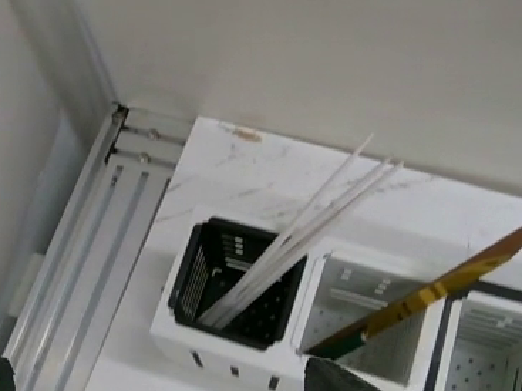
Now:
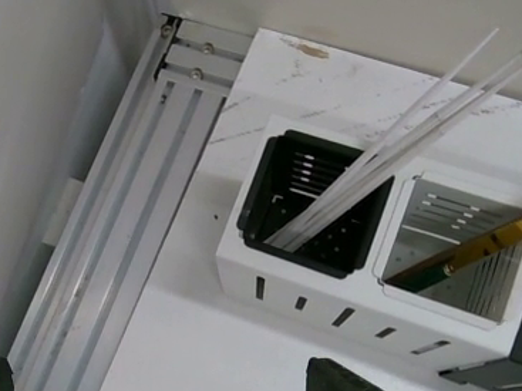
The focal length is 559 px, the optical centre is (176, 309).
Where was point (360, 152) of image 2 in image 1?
[275, 235]
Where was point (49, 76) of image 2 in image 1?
[6, 165]
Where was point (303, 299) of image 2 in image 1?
[235, 369]
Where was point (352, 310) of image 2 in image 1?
[277, 379]
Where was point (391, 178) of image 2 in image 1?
[305, 257]
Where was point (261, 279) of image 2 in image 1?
[195, 353]
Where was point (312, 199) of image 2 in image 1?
[241, 276]
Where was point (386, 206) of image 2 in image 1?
[300, 284]
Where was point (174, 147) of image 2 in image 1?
[124, 224]
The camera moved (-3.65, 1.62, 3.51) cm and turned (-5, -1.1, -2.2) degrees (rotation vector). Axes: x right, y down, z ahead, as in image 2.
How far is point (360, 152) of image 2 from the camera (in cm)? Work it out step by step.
Same point in image 1: (275, 235)
Lens distortion: small
With the camera's turn undone = (275, 235) rotated by (5, 1.1, 2.2) degrees = (291, 188)
Shift in x = 291 - 360 = -69 px
Pixels from centre = 291 - 176 = 115 px
Depth = (focal length * move right - pixels from centre * move ahead) / shift = (559 * (-3.65) - 115 * 3.51) / (-69) = (-2040.35 - 403.65) / (-69) = -2444 / (-69) = 35.4 cm
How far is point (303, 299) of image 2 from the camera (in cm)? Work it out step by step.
Same point in image 1: (235, 369)
Lens distortion: small
With the camera's turn undone = (235, 369) rotated by (5, 1.1, 2.2) degrees = (244, 322)
Shift in x = 244 - 303 = -59 px
Pixels from centre = 244 - 176 = 68 px
Depth = (focal length * move right - pixels from centre * move ahead) / shift = (559 * (-3.65) - 68 * 3.51) / (-59) = (-2040.35 - 238.68) / (-59) = -2279.03 / (-59) = 38.6 cm
